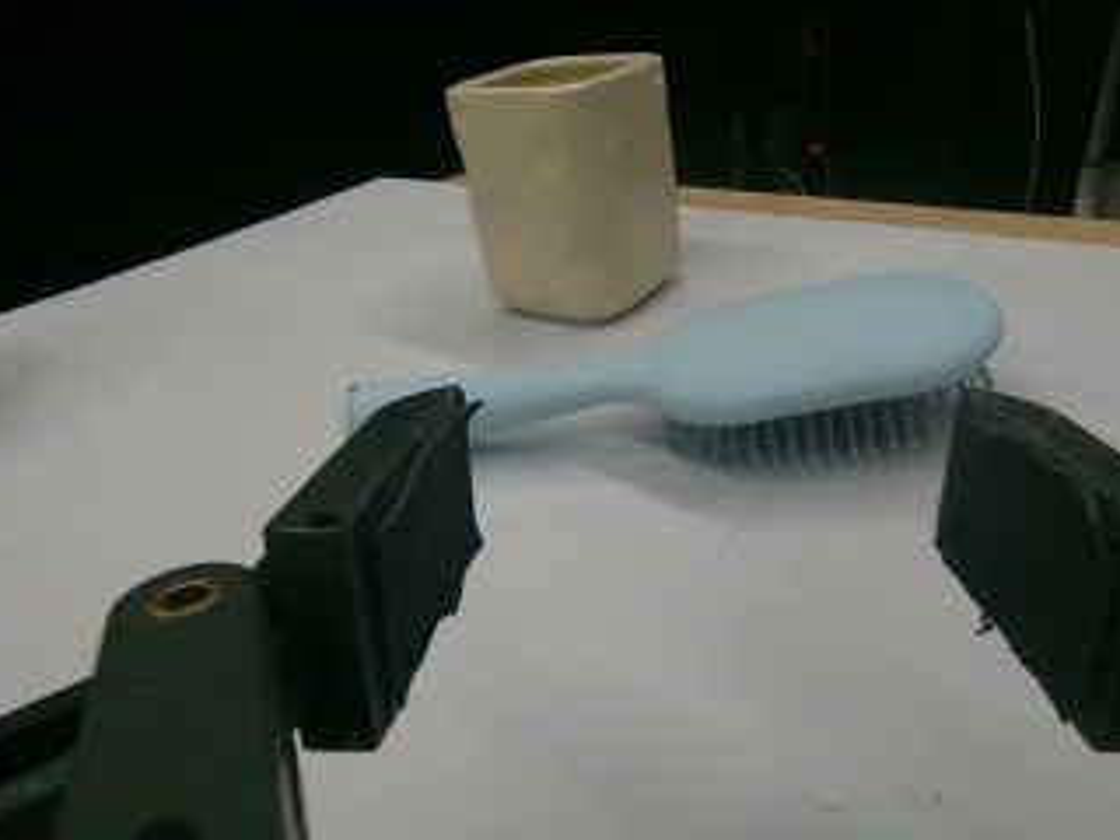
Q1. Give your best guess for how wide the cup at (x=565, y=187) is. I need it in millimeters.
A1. 96

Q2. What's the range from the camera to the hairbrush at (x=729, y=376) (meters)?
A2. 0.233

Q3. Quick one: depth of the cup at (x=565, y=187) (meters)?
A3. 0.319

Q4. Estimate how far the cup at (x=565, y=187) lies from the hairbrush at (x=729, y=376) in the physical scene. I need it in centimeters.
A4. 13.4

